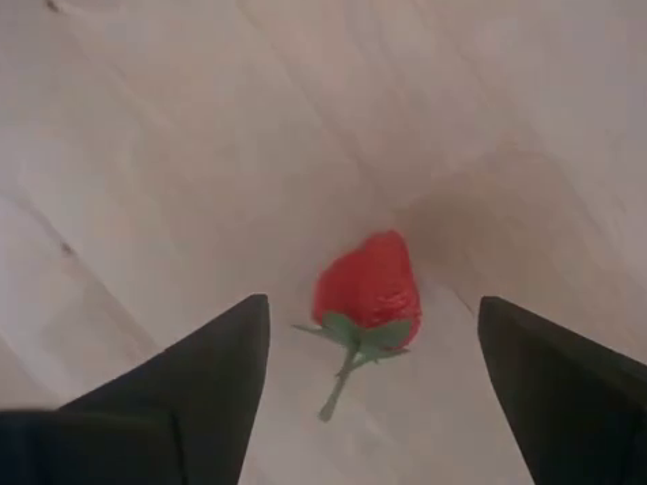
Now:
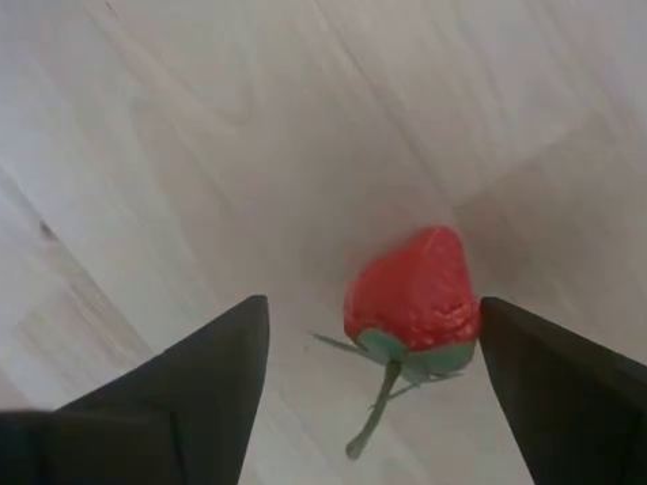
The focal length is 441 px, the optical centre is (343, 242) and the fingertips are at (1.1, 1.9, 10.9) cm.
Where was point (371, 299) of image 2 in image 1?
[333, 291]
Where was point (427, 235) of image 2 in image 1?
[378, 238]
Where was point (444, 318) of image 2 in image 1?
[386, 298]
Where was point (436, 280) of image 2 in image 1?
[384, 273]
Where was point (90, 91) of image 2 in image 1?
[99, 134]
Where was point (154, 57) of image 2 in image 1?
[150, 104]
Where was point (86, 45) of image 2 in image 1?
[95, 97]
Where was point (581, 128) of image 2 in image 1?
[495, 150]
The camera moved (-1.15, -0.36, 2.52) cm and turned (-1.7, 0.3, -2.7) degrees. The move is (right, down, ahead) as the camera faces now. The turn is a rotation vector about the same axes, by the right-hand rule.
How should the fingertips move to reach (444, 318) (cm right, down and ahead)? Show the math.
In image 1: (386, 298)
Lens distortion: small
Without the rotation = (386, 298) rotated by (1.7, -0.3, 2.7) degrees = (381, 287)
Shift in x = 381 - 444 = -63 px
Pixels from centre = 381 - 343 = 38 px
Depth = (focal length · move right - pixels from centre · move ahead) / shift = (441 · (-1.15) - 38 · 2.52) / (-63) = (-507.15 - 95.76) / (-63) = -602.91 / (-63) = 9.6 cm
Right of the camera = (x - centre x) · depth / focal length = (444 - 343) · 9.6 / 441 = 2.2 cm
Down from the camera = (y - centre y) · depth / focal length = (318 - 242) · 9.6 / 441 = 1.7 cm
From the fingertips = (right, down, depth) - fingertips = (2.2, 1.7, 9.6) - (1.1, 1.9, 10.9) = (1.1, -0.2, -1.3) cm
Between the fingers? yes
